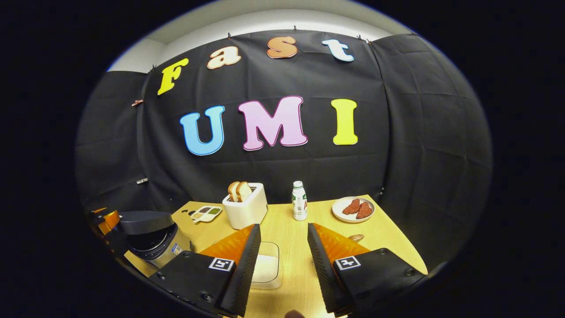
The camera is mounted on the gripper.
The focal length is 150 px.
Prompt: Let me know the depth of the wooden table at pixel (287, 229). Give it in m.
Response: 0.521 m

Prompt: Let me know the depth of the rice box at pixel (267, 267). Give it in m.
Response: 0.312 m

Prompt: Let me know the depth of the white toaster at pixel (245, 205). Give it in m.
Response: 0.491 m

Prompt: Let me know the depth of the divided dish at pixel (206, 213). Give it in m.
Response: 0.628 m

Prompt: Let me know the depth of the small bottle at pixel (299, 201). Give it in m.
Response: 0.549 m

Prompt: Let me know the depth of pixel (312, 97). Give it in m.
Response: 0.718 m

